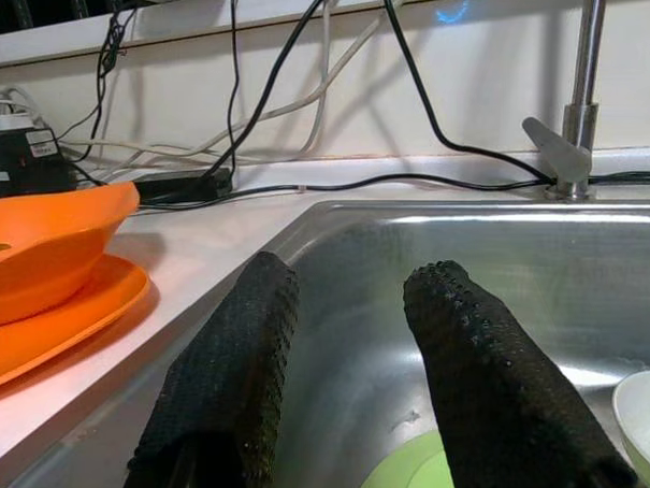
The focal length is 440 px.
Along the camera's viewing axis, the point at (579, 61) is 386 mm out.
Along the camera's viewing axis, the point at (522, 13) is 435 mm out.
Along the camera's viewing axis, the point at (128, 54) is 598 mm out.
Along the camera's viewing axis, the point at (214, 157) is 586 mm out.
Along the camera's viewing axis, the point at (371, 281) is 438 mm out.
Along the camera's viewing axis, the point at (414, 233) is 435 mm out.
